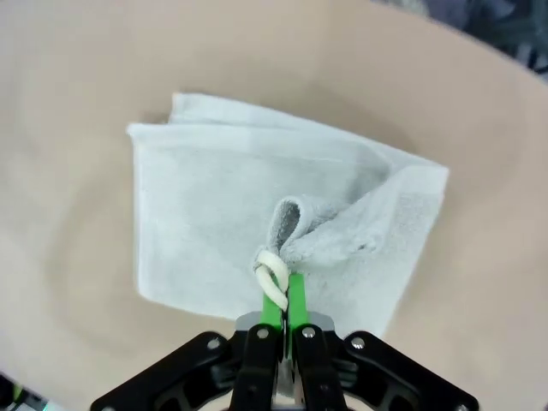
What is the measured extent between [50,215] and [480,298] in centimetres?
44.0

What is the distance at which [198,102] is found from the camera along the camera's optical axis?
0.21 meters

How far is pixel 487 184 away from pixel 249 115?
0.21 meters

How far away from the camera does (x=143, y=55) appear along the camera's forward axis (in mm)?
204

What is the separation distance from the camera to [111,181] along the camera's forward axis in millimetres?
236

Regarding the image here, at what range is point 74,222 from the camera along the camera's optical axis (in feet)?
0.82

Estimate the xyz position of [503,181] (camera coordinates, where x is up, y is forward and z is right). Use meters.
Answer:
(0.027, 0.224, 0.204)

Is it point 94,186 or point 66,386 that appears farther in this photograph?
point 66,386

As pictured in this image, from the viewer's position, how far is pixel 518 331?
0.907 feet

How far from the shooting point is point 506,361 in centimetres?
29.3

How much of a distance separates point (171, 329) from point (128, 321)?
0.05 m

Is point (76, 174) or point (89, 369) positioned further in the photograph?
point (89, 369)

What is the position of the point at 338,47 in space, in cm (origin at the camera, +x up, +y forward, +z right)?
(12.0, 20.1, 4.6)

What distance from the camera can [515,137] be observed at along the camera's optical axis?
0.695 ft

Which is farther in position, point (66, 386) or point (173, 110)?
point (66, 386)

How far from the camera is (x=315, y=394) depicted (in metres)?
0.07

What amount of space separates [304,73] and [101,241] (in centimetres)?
22.5

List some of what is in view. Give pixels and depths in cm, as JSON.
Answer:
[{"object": "towel", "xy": [205, 205], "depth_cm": 23.9}]
